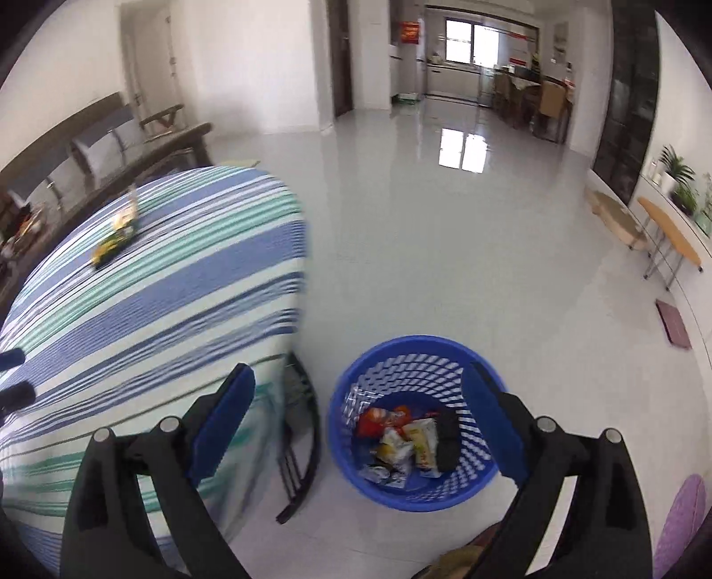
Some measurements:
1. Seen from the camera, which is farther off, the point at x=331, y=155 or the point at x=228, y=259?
The point at x=331, y=155
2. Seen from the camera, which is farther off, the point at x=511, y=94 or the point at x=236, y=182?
The point at x=511, y=94
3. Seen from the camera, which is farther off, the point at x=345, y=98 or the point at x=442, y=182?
The point at x=345, y=98
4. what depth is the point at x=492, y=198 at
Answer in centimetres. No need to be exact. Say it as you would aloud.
One hundred twenty-seven centimetres
